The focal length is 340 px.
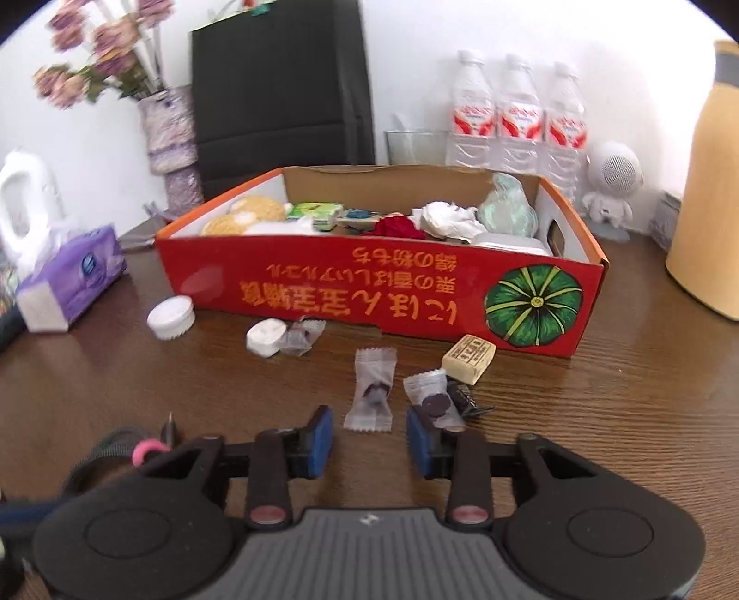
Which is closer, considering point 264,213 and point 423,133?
point 264,213

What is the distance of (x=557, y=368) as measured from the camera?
0.20 meters

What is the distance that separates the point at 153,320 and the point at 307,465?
224 mm

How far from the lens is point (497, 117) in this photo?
1.163ft

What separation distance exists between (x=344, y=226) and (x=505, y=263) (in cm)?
22.5

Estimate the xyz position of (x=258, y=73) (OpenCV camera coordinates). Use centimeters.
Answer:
(-14.8, -34.2, 33.9)

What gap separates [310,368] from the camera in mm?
212

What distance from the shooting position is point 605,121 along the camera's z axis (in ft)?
1.08

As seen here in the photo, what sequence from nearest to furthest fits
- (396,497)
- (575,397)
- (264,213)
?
(396,497) → (575,397) → (264,213)

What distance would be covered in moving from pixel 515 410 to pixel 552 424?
23mm

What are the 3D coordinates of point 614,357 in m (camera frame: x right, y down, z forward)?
(0.172, 0.018, 0.197)

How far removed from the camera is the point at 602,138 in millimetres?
344

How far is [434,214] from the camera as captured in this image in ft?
1.04

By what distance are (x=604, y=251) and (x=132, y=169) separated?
0.94m

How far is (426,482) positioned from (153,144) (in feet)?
2.01

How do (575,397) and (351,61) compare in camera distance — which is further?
(351,61)

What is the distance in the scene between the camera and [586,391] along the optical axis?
0.18 m

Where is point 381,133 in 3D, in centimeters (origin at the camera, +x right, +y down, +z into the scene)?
(1.6, -29.7, 45.3)

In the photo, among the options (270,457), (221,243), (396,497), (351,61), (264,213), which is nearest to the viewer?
(270,457)

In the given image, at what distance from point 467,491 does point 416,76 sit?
51.1 cm

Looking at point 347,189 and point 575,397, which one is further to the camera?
point 347,189

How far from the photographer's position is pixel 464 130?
0.37 meters

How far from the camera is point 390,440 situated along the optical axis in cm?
16.7
